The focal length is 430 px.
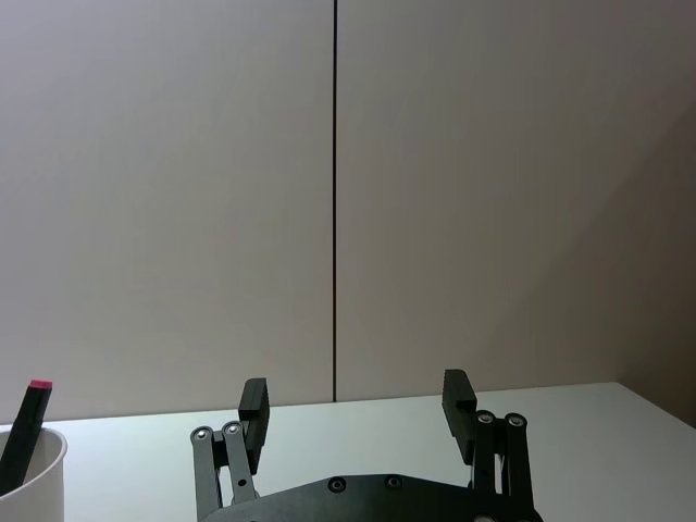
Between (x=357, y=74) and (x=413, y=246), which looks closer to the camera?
(x=357, y=74)

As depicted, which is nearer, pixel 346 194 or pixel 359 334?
pixel 346 194

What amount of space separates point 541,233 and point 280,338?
1.205ft

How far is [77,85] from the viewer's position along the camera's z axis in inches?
17.67

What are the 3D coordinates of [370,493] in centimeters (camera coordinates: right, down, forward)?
(0.6, 5.7, 10.4)

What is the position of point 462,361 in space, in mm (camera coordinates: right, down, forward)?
(163, 139, 595)

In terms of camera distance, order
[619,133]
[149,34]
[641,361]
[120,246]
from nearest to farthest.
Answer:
[149,34] < [120,246] < [619,133] < [641,361]

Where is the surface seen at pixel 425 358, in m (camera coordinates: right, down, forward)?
(0.110, 0.132, 0.585)

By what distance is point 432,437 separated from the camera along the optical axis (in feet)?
1.69

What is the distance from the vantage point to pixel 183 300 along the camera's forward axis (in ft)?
1.71

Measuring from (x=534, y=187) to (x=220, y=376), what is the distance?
1.542ft

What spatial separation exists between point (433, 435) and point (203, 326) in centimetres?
31.2

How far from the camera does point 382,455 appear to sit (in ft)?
1.58

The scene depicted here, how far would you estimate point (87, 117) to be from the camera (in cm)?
45.8

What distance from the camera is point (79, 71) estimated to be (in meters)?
0.45

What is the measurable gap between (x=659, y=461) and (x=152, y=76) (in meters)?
0.72

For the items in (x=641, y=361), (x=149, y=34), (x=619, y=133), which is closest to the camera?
(x=149, y=34)

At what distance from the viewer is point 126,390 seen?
1.759 feet

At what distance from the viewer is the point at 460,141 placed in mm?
518

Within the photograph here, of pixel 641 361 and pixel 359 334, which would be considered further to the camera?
pixel 641 361

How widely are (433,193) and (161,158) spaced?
32.1 centimetres

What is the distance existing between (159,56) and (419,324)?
44.1 cm

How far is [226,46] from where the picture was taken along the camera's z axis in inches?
18.18
